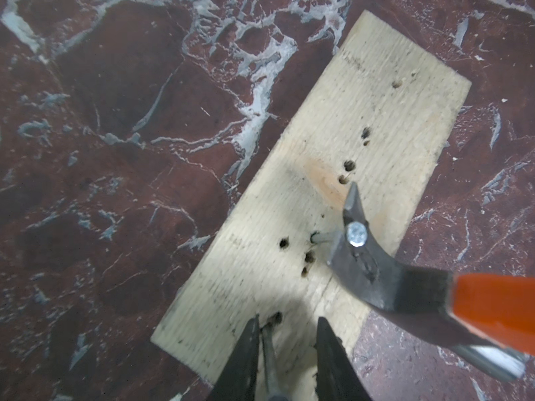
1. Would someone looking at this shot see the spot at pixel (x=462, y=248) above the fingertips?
yes
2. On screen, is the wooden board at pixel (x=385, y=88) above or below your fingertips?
above
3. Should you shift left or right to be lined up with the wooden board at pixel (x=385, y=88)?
right
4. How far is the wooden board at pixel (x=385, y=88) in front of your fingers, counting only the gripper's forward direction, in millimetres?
81 millimetres
